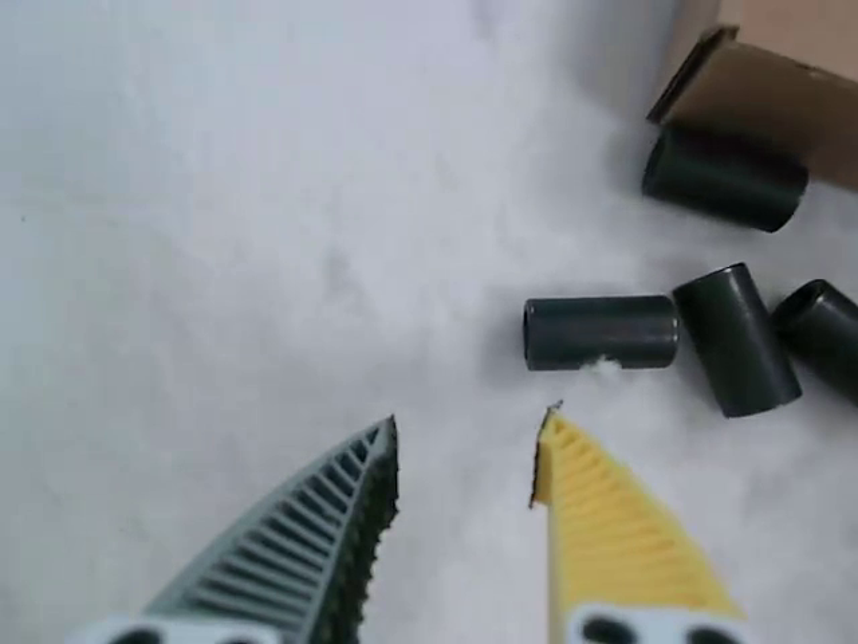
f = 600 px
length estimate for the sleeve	0.04 m
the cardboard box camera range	0.13 m
